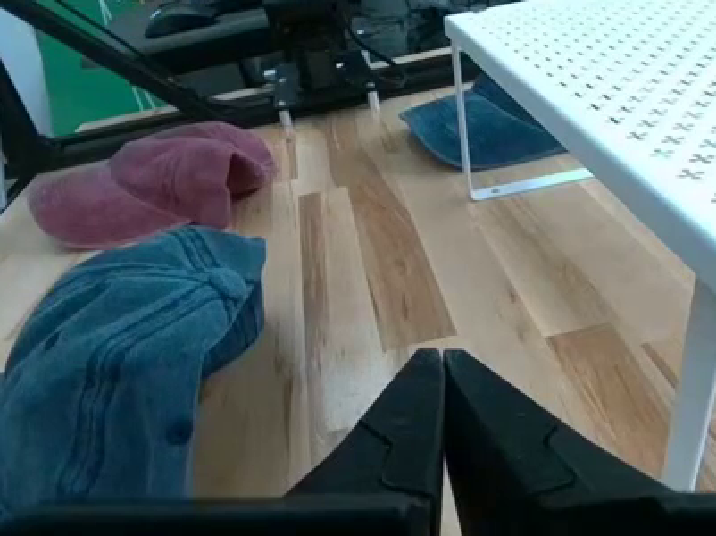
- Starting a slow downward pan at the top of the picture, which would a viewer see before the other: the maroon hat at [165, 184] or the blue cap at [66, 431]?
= the maroon hat
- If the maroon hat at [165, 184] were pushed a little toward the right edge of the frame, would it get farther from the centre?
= no
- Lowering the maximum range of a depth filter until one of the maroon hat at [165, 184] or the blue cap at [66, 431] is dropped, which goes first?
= the maroon hat
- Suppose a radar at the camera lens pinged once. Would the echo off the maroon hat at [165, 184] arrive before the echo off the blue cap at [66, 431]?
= no
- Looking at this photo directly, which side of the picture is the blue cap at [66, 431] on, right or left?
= left
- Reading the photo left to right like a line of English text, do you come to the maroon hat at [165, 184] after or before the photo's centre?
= before
